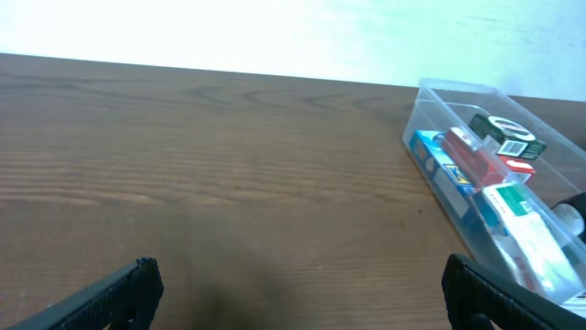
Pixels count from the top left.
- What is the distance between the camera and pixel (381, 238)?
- 31.3 cm.
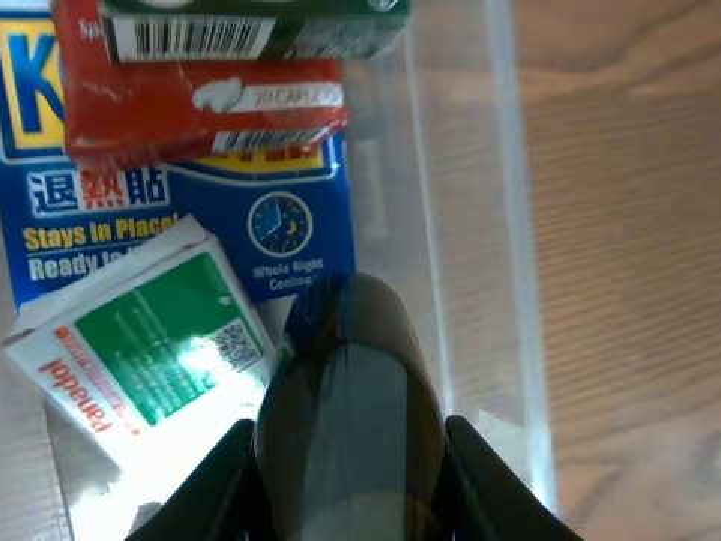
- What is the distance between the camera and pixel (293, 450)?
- 7.5 cm.
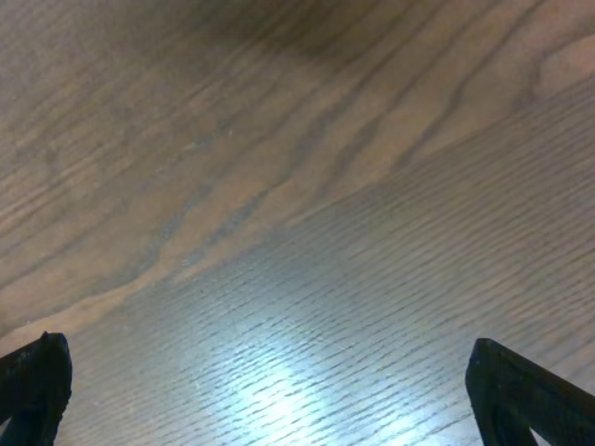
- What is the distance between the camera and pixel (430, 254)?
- 22.5 cm.
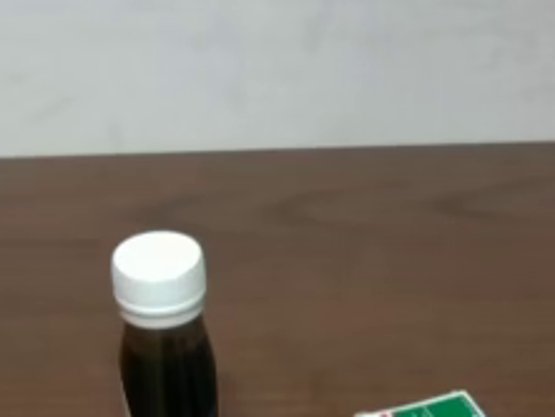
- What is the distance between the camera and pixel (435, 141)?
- 62.8 cm.
